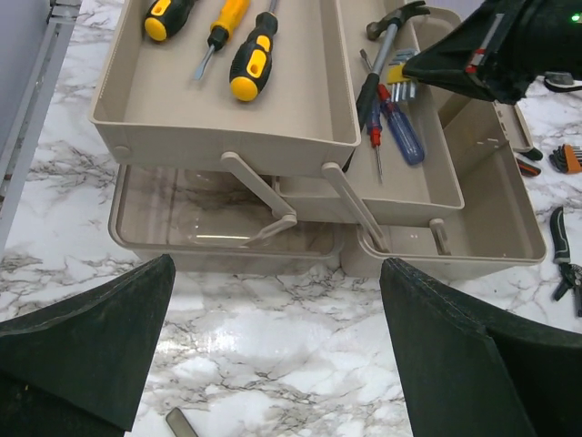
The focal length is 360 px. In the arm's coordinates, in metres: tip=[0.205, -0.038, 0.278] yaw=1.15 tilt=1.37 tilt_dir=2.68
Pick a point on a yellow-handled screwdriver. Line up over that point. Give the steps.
Yellow-handled screwdriver: pixel (251, 66)
Spot straight below the gripper: (241, 357)
Gap right in the image ≈ -0.018 m (as if seen from straight overhead; perspective puts the point's pixel right of the landing spot)
Gap up in the image ≈ 0.176 m
Image right, in the arm's axes = (cos(yaw), sin(yaw)) = (cos(1.15), sin(1.15)) = (0.408, 0.913)
Image up, in the arm's axes = (-sin(yaw), cos(yaw)) = (-0.913, 0.408)
Move = gap right · image right + gap up · image up = -0.018 · (0.408, 0.913) + 0.176 · (-0.913, 0.408) = (-0.168, 0.055) m
Target = tip + move = (0.205, -0.038) + (-0.168, 0.055) = (0.037, 0.017) m
Distance to move = √((-0.168)² + 0.055²) = 0.177 m
Lined up before the move (within 0.02 m)? 0.177 ≥ 0.02, so no
